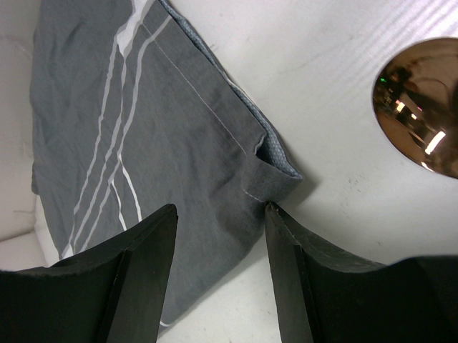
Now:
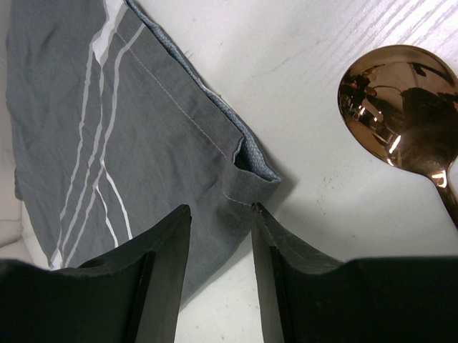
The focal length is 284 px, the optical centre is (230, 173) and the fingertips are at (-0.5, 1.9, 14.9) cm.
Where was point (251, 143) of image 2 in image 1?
[273, 140]
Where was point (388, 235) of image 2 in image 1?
[418, 243]
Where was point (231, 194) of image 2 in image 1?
[249, 188]
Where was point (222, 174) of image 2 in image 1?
[241, 168]
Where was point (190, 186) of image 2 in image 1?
[206, 182]
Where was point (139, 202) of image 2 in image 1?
[153, 198]
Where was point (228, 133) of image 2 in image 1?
[250, 128]
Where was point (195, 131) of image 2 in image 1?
[215, 124]
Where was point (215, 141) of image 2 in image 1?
[236, 135]
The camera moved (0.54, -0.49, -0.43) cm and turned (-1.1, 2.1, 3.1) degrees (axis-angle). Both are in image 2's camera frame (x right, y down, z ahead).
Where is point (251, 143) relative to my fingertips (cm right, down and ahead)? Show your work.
In image 1: (273, 140)
Lens distortion: small
Corrected for the turn = (273, 140) rotated by (1.1, -2.1, -3.1) degrees = (261, 133)
Disparity in x = 261 - 251 = 10 px
Pixels from centre = 261 - 230 = 31 px
Depth = (focal length · move right - pixels from centre · move ahead) / disparity = (284 · 0.54 - 31 · (-0.43)) / 10 = (153.36 - (-13.33)) / 10 = 166.69 / 10 = 16.7 cm
Right of the camera = (x - centre x) · depth / focal length = (251 - 230) · 16.7 / 284 = 1.2 cm
Down from the camera = (y - centre y) · depth / focal length = (143 - 173) · 16.7 / 284 = -1.8 cm
From the fingertips = (right, down, depth) - fingertips = (1.2, -1.8, 16.7) - (-0.5, 1.9, 14.9) = (1.7, -3.7, 1.8) cm
Between the fingers? no
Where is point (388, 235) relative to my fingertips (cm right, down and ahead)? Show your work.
In image 1: (418, 243)
Lens distortion: small
Corrected for the turn = (418, 243) rotated by (1.1, -2.1, -3.1) degrees = (406, 226)
Disparity in x = 406 - 388 = 18 px
Pixels from centre = 406 - 230 = 176 px
Depth = (focal length · move right - pixels from centre · move ahead) / disparity = (284 · 0.54 - 176 · (-0.43)) / 18 = (153.36 - (-75.68)) / 18 = 229.04 / 18 = 12.7 cm
Right of the camera = (x - centre x) · depth / focal length = (388 - 230) · 12.7 / 284 = 7.1 cm
Down from the camera = (y - centre y) · depth / focal length = (235 - 173) · 12.7 / 284 = 2.8 cm
From the fingertips = (right, down, depth) - fingertips = (7.1, 2.8, 12.7) - (-0.5, 1.9, 14.9) = (7.6, 0.9, -2.2) cm
Between the fingers? no
